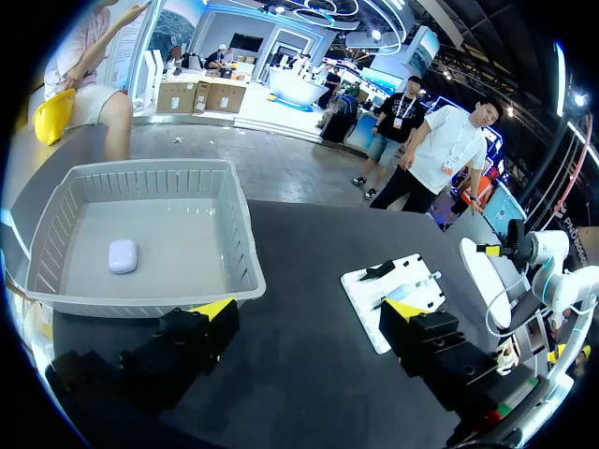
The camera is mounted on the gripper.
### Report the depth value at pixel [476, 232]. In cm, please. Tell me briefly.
Pixel [476, 232] has a depth from the camera of 105.7 centimetres.

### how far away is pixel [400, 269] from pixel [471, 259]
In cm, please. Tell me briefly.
The estimated distance from pixel [400, 269] to pixel [471, 259] is 72.9 centimetres.

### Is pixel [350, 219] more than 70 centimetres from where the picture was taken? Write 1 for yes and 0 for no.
0

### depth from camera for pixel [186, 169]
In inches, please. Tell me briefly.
From the lens, pixel [186, 169] is about 10.4 inches away.

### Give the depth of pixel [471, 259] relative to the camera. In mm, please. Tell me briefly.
The camera is separated from pixel [471, 259] by 757 millimetres.

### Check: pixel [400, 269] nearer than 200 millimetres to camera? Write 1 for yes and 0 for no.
0

